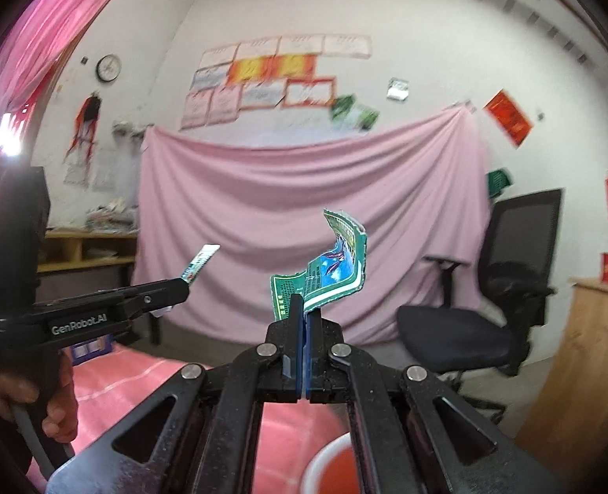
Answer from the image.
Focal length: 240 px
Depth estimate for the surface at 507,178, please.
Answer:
791 mm
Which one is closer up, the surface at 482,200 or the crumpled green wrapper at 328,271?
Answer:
The crumpled green wrapper at 328,271
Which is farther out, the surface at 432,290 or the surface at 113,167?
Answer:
The surface at 113,167
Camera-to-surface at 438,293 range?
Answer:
938 mm
